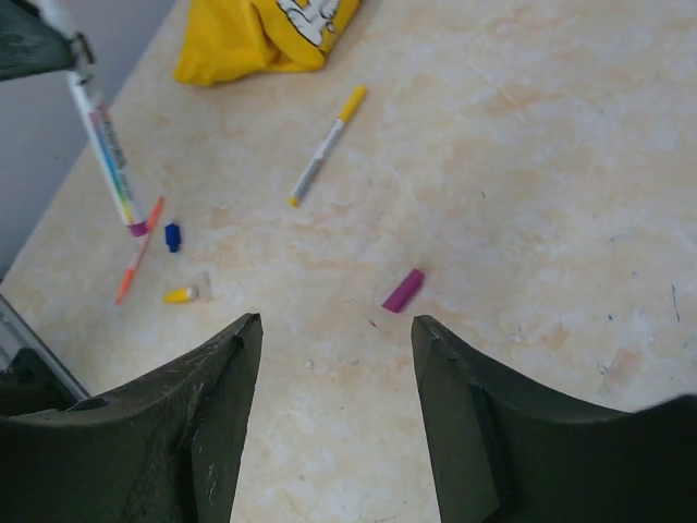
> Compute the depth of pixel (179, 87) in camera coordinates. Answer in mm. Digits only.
579
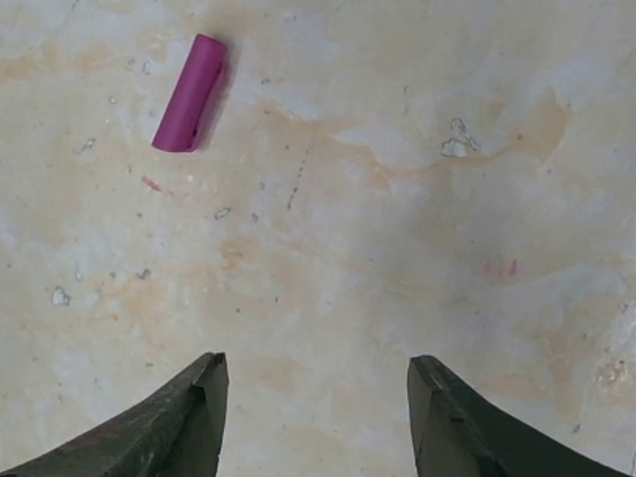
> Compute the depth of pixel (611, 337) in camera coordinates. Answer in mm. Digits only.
188
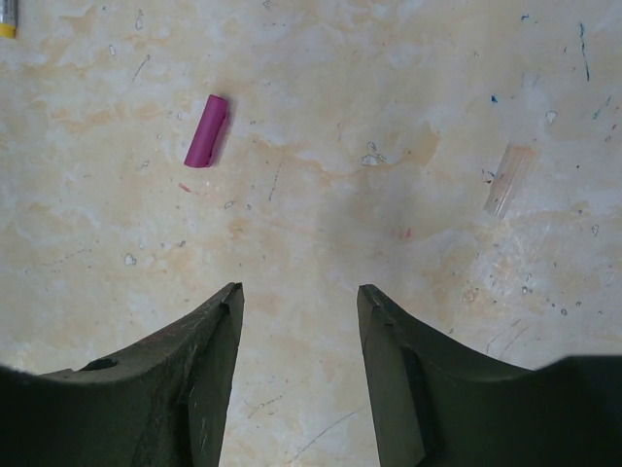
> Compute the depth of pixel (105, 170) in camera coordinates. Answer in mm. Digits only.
244
